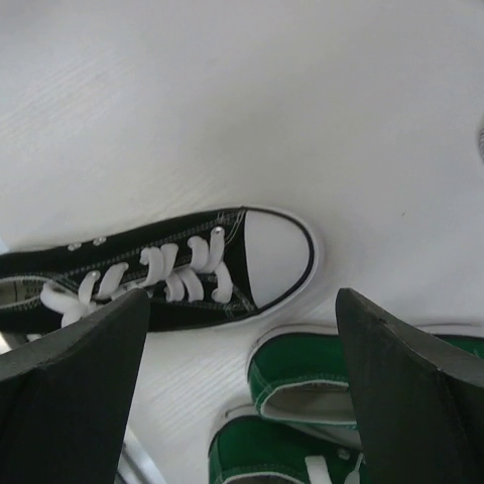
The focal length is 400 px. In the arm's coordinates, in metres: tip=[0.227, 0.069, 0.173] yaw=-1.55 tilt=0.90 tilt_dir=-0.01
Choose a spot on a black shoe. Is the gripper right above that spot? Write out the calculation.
Black shoe: pixel (214, 267)
Going straight down, the gripper lands at: (235, 280)
Offset right in the image ≈ -0.014 m
Offset up in the image ≈ 0.008 m
Image right, in the arm's axes = (cos(yaw), sin(yaw)) = (cos(-1.55), sin(-1.55)) = (0.021, -1.000)
Image up, in the arm's axes = (-sin(yaw), cos(yaw)) = (1.000, 0.021)
Move = offset right × image right + offset up × image up = -0.014 × (0.021, -1.000) + 0.008 × (1.000, 0.021) = (0.008, 0.014) m
Target = tip + move = (0.227, 0.069) + (0.008, 0.014) = (0.235, 0.083) m
Length of the move = √(0.008² + 0.014²) = 0.016 m
Lined up (within 0.02 m)? 0.016 < 0.02, so yes
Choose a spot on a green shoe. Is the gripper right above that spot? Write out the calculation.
Green shoe: pixel (252, 451)
Going straight down, the gripper lands at: (235, 280)
Offset right in the image ≈ 0.012 m
Offset up in the image ≈ -0.110 m
Image right, in the arm's axes = (cos(yaw), sin(yaw)) = (cos(-1.55), sin(-1.55)) = (0.021, -1.000)
Image up, in the arm's axes = (-sin(yaw), cos(yaw)) = (1.000, 0.021)
Move = offset right × image right + offset up × image up = 0.012 × (0.021, -1.000) + (-0.110) × (1.000, 0.021) = (-0.110, -0.014) m
Target = tip + move = (0.227, 0.069) + (-0.110, -0.014) = (0.117, 0.055) m
Length of the move = √((-0.110)² + (-0.014)²) = 0.111 m
Lined up (within 0.02 m)? 0.111 ≥ 0.02, so no
